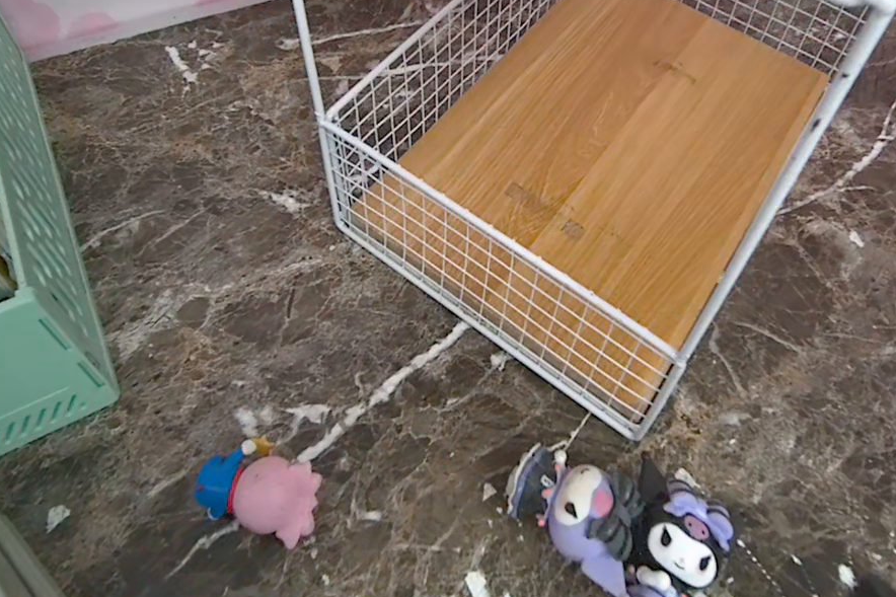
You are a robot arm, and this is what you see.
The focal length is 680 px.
Prompt: Give me the longest visible dimension of the pink tiny toy at (256, 490). Use millimeters. Tell me briefly.
Response: My estimate is 50 mm.

